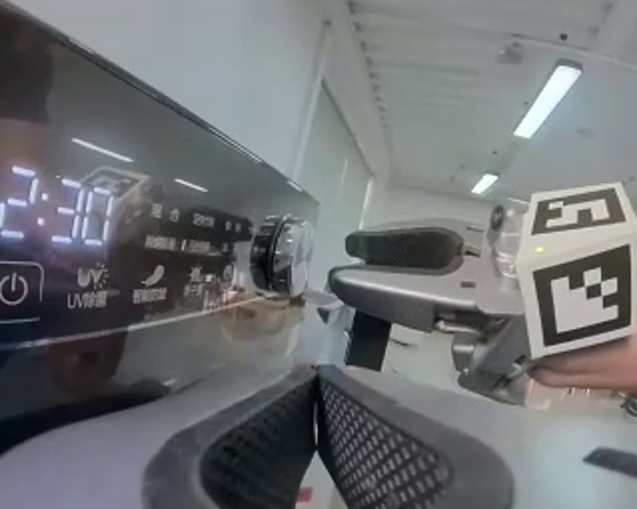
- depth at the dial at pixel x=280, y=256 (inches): 8.5
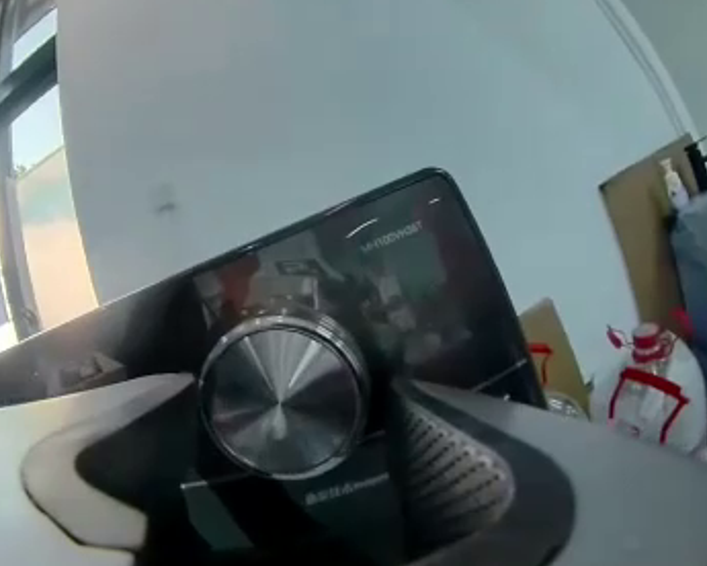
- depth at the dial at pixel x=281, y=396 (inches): 4.1
